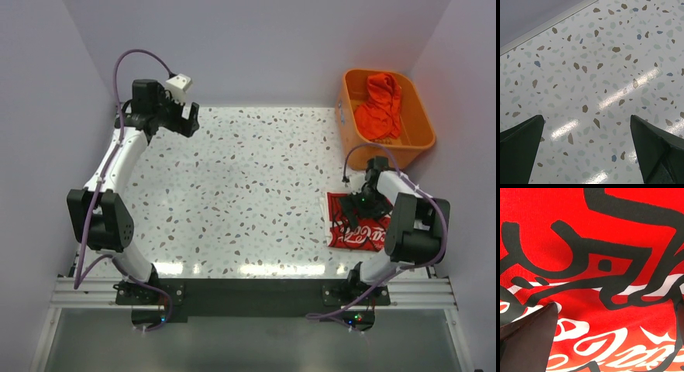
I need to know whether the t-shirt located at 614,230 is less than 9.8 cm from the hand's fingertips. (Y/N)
Y
